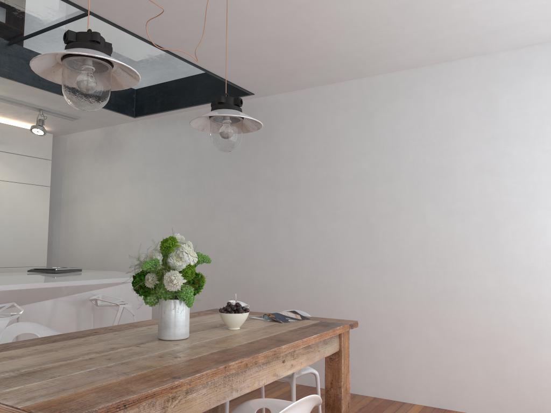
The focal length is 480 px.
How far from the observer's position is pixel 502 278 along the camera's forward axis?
323cm

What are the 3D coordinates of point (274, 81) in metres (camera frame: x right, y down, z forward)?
(-0.01, -1.04, 3.97)

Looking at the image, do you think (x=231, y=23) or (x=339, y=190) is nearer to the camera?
(x=231, y=23)

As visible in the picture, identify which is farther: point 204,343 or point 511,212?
point 511,212

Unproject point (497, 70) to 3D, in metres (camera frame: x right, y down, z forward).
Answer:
(1.56, -0.95, 3.35)

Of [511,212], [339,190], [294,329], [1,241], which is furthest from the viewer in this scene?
[1,241]

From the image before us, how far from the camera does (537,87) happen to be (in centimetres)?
321

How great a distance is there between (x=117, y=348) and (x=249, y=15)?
2.03 meters

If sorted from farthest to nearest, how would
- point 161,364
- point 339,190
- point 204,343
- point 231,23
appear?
point 339,190, point 231,23, point 204,343, point 161,364

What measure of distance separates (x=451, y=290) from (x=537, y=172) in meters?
0.99

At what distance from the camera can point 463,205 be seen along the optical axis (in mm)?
3399

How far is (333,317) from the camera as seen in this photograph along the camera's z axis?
12.6 ft

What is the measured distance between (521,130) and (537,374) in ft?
5.26

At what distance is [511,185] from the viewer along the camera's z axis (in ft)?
10.6

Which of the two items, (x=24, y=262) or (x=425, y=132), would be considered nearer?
(x=425, y=132)

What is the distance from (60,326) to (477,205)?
313 cm

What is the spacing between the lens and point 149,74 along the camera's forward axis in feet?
15.3

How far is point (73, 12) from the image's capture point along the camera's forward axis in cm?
343

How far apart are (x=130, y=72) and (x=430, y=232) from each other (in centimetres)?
251

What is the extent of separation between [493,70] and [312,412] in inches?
106

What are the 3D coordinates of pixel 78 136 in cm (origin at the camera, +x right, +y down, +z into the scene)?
(-236, -84, 573)

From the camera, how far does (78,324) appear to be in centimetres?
363

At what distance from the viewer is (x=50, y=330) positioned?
8.87ft
